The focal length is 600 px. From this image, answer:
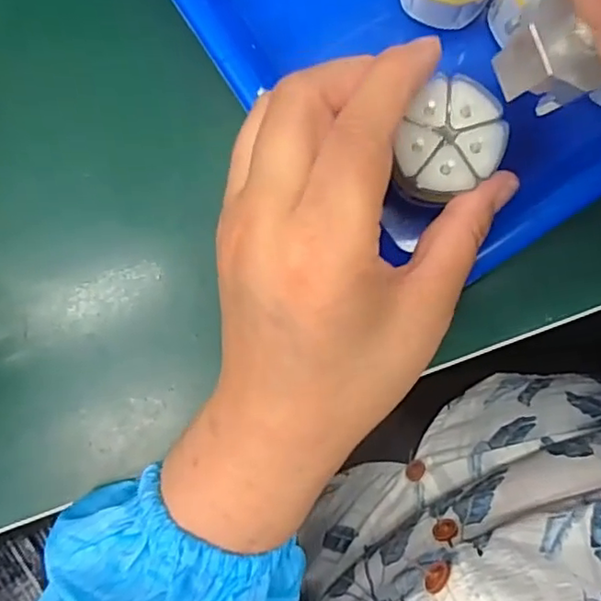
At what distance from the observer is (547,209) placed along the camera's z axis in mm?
224

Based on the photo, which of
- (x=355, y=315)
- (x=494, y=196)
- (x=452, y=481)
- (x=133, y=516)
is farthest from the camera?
(x=452, y=481)

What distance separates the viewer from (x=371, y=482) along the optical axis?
0.362 meters

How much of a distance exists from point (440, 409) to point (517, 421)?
5.0 centimetres

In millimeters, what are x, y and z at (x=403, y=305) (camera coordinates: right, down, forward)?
(34, 1, 187)

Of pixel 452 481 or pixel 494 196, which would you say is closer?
pixel 494 196

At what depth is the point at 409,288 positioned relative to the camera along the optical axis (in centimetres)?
18.9

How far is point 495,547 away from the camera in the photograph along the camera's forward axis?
22.8 centimetres

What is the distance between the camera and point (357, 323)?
0.176 m

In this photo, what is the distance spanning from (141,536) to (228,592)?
0.039 m

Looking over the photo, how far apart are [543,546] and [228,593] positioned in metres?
0.118

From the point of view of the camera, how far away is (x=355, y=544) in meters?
0.346

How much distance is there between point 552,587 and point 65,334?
28.9 cm

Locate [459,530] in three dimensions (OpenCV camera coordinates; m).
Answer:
(0.077, 0.108, 0.282)

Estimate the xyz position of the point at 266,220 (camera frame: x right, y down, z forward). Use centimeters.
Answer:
(-0.9, -2.4, 17.6)

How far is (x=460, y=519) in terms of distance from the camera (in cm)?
28.7

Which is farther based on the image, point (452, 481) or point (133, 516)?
point (452, 481)

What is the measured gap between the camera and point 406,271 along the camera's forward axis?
0.625ft

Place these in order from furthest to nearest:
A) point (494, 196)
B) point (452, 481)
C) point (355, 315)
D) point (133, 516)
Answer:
point (452, 481) > point (133, 516) > point (494, 196) > point (355, 315)

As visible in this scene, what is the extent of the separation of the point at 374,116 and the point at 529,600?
0.166 m

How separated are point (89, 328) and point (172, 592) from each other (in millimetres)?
201

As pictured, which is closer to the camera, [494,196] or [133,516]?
[494,196]

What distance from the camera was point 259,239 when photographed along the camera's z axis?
176 millimetres
